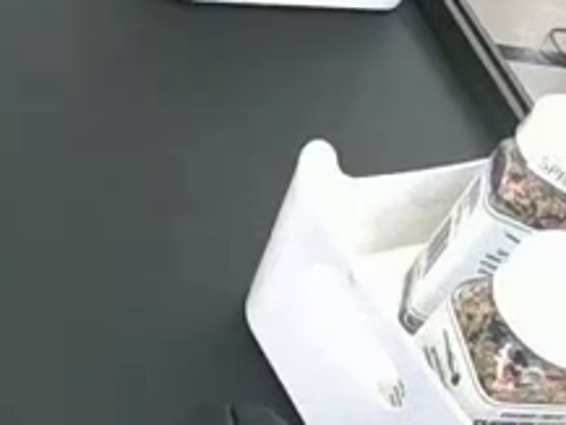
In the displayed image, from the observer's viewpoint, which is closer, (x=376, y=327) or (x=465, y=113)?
(x=376, y=327)

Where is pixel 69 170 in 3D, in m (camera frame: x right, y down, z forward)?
(-0.096, -0.019, 0.374)

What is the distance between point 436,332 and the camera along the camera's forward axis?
11.41 inches

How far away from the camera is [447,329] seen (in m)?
0.285

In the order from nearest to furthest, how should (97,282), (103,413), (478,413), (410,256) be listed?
(478,413) < (103,413) < (97,282) < (410,256)

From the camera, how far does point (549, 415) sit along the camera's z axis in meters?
0.274

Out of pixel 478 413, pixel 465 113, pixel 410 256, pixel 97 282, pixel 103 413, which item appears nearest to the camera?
pixel 478 413

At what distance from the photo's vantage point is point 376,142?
47.8 centimetres

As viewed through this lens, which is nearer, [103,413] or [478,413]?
[478,413]

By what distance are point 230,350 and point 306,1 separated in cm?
27.1

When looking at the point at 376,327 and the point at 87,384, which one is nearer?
the point at 376,327

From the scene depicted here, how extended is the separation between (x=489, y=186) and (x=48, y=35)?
23.4cm

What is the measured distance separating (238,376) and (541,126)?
0.477 ft

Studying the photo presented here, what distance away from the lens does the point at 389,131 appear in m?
0.489

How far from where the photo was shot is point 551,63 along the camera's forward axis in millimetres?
2378

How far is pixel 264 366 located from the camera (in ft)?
1.129

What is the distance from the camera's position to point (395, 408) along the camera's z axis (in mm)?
284

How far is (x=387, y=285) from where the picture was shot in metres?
0.395

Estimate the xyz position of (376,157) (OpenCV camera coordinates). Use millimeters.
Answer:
(48, -28, 469)

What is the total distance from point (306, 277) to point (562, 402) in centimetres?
9.3

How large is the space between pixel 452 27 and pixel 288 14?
109 millimetres

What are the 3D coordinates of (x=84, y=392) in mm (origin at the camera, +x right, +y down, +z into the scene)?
(-73, 66, 302)

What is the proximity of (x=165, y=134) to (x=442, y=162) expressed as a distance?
160mm
